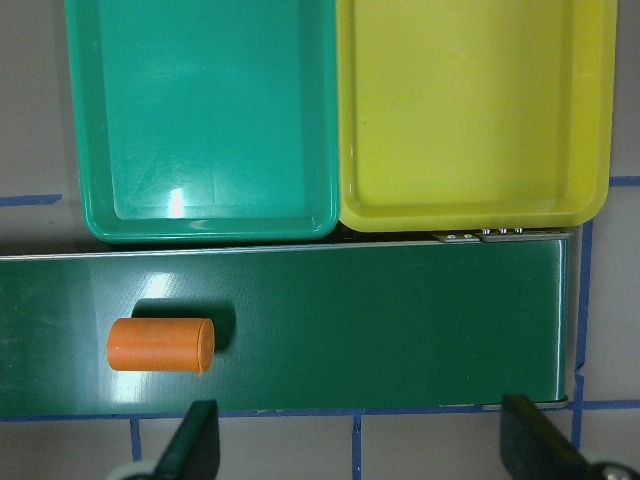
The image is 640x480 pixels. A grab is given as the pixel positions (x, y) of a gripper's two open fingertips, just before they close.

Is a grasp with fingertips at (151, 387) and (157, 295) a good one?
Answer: Yes

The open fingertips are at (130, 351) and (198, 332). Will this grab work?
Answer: No

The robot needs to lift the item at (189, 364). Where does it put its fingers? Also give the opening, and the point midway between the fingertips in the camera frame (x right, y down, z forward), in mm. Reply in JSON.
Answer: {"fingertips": [[162, 307], [166, 376]], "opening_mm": 65, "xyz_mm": [-143, 92, 421]}

